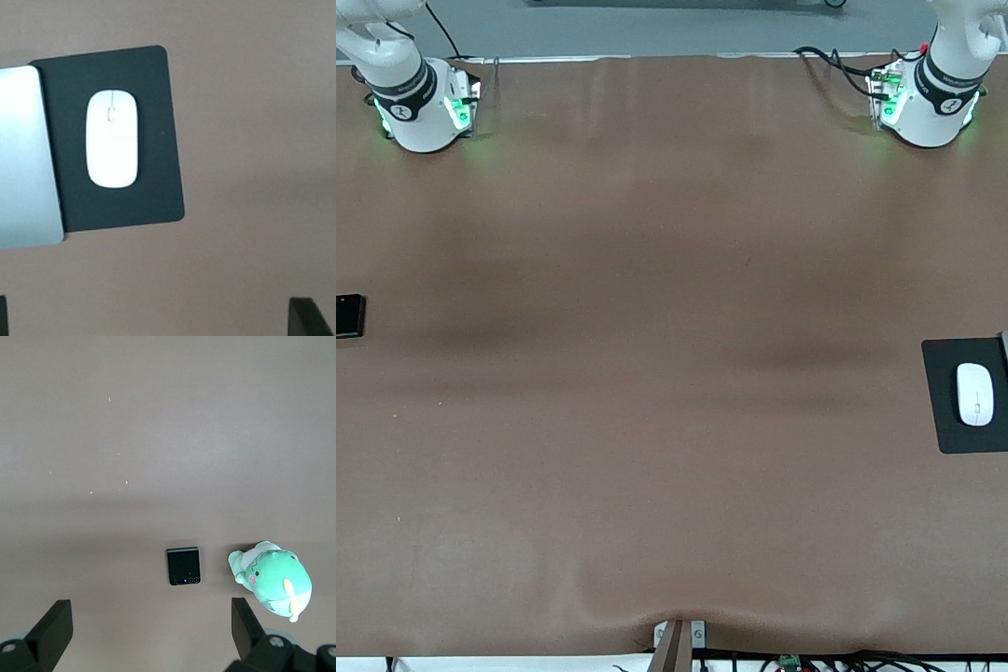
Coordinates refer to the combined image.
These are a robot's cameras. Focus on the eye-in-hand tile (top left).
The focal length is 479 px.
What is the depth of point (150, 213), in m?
0.572
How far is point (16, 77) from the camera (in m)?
0.541
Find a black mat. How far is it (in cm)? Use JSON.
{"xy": [149, 193], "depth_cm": 56.9}
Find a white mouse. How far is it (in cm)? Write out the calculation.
Location: (110, 138)
Endpoints: (112, 90), (112, 187)
Size in pixels = 187 - 90 = 97 px
Actual size ≈ 11.2 cm
Distance from the camera = focal length * actual size / size in pixels = 479 * 11.2 / 97 = 55.3 cm
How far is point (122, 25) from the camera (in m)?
0.544
